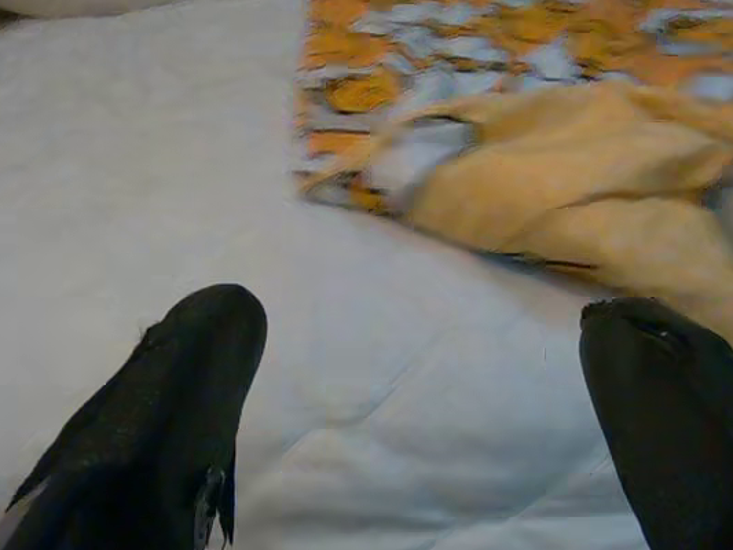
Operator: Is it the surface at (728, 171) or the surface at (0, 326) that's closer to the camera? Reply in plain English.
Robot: Of the surface at (728, 171) and the surface at (0, 326), the lower depth value goes to the surface at (728, 171).
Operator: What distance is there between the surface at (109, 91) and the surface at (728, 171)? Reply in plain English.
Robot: The distance of the surface at (109, 91) from the surface at (728, 171) is about 80.5 cm.
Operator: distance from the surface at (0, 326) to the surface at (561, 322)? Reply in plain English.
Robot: A string stretched from the surface at (0, 326) to the surface at (561, 322) would measure 43.6 cm.
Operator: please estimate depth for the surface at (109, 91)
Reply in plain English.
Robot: From the viewpoint of this photo, the surface at (109, 91) is 83.3 cm away.
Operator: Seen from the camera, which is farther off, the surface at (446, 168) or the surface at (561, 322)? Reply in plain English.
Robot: From the camera's viewpoint, the farther of the surface at (446, 168) and the surface at (561, 322) is the surface at (446, 168).
